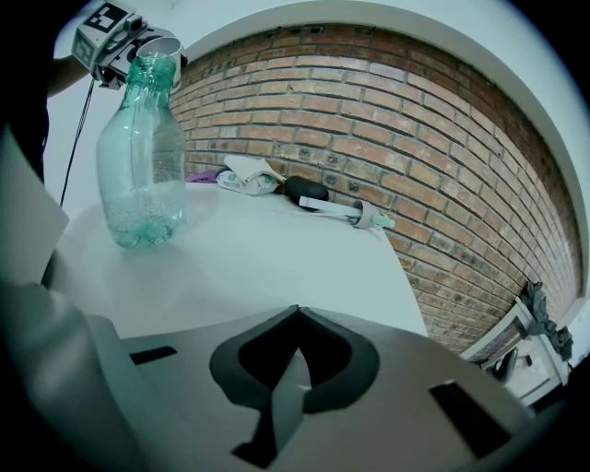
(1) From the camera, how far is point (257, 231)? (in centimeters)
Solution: About 22.3 cm.
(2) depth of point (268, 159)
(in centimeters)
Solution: Its depth is about 46.3 cm.
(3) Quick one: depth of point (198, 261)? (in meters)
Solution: Its depth is about 0.141 m.
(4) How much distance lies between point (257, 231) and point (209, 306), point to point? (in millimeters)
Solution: It's about 139 mm.
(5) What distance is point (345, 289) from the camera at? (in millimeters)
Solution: Looks like 153 mm.
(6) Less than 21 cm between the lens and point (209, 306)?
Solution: Yes
